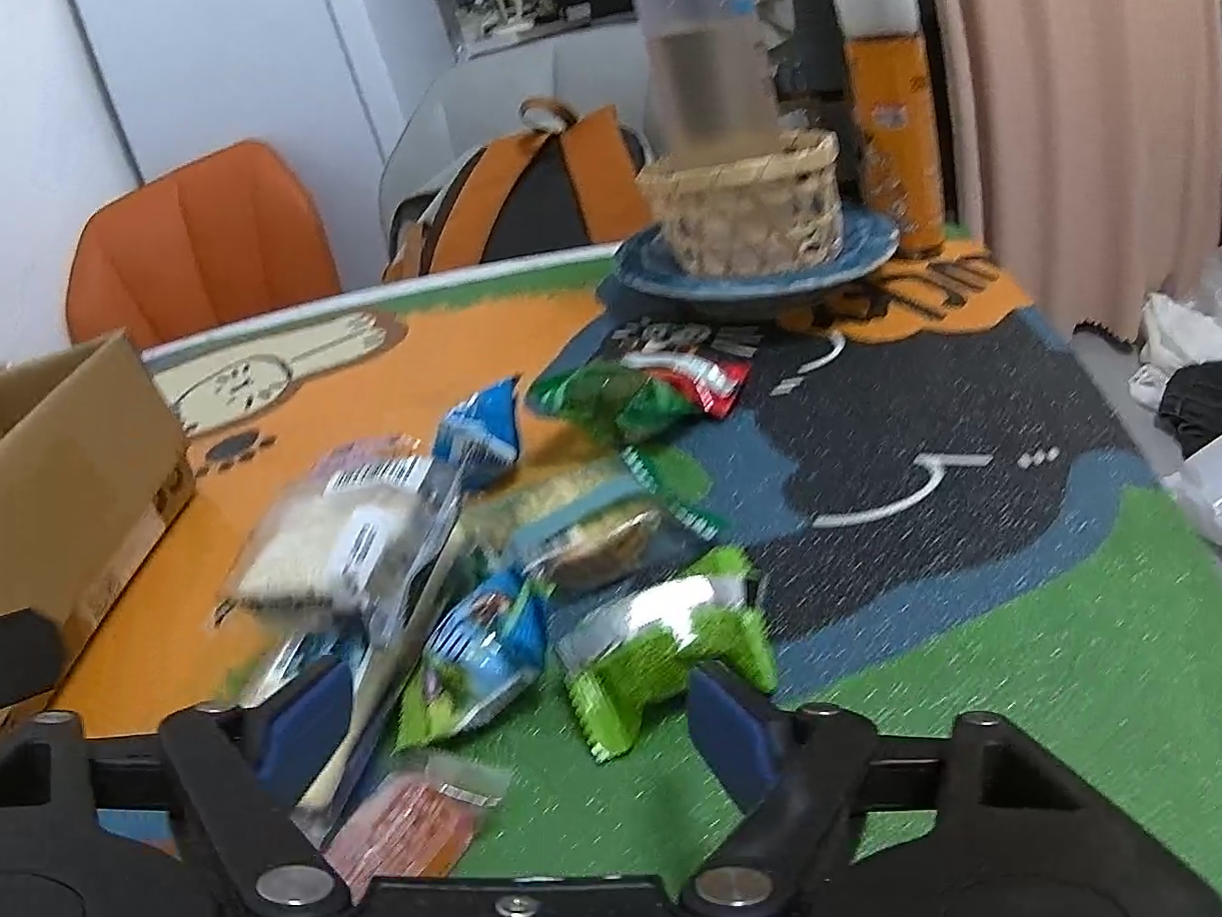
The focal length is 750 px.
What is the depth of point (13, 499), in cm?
26.5
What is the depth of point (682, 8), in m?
0.31
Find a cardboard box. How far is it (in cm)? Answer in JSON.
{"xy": [42, 487], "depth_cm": 28.1}
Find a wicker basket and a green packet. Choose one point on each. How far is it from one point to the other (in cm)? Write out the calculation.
Wicker basket: pixel (759, 215), depth ≈ 34.2 cm
Green packet: pixel (632, 654), depth ≈ 19.2 cm
Difference across the image ≈ 20.2 cm
Depth difference = 34.2 - 19.2 = 15.0 cm
Straight-line distance = √(difference across the image² + depth difference²) = √(20.2² + 15.0²) = 25.2 cm
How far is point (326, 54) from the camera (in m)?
1.03
